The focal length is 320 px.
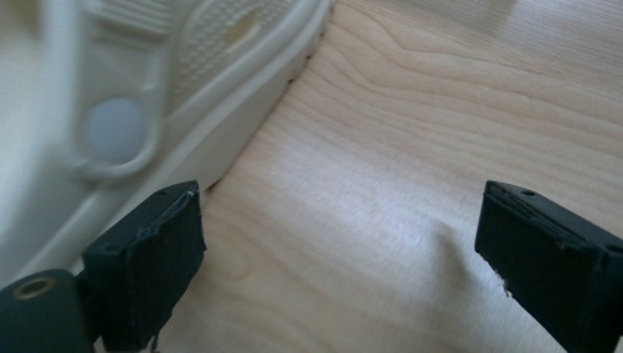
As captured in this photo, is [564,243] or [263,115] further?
[263,115]

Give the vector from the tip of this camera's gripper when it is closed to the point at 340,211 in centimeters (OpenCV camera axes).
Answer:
(0.2, 0.7, 0.9)

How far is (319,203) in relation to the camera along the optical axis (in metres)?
0.12

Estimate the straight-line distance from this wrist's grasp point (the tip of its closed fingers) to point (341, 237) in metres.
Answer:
0.02

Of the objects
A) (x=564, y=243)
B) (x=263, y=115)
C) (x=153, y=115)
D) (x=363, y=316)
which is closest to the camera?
(x=564, y=243)

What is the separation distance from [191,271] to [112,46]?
57mm

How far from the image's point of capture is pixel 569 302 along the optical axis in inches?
2.47

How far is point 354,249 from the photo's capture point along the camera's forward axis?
11.5cm

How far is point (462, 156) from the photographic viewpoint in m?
0.13

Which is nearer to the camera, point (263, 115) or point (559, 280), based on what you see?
point (559, 280)

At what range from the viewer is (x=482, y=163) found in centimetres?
12.4

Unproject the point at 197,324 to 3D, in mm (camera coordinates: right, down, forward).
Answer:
(-39, 51, 110)

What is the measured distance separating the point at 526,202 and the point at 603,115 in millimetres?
91

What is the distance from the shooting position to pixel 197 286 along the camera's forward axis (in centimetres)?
11.5

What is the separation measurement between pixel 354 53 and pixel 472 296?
0.369 feet

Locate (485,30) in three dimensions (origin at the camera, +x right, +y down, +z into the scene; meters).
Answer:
(0.082, -0.069, 0.149)

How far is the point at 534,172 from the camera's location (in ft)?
0.40

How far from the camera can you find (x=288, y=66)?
13.5cm

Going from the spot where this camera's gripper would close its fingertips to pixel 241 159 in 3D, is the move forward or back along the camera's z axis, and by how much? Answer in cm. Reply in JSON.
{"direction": "forward", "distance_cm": 2.1}

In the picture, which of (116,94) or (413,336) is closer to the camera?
(116,94)

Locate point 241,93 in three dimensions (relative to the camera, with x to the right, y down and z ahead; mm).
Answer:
(-25, -30, 118)

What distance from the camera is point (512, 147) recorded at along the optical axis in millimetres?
126

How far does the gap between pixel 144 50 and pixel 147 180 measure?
0.105 feet

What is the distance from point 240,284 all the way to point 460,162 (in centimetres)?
9.5

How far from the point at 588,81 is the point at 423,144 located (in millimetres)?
77

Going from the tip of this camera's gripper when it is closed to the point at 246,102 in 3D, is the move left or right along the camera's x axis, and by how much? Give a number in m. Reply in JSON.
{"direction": "left", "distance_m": 0.034}

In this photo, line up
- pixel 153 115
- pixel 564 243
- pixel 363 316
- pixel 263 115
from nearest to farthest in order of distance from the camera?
pixel 564 243, pixel 153 115, pixel 363 316, pixel 263 115
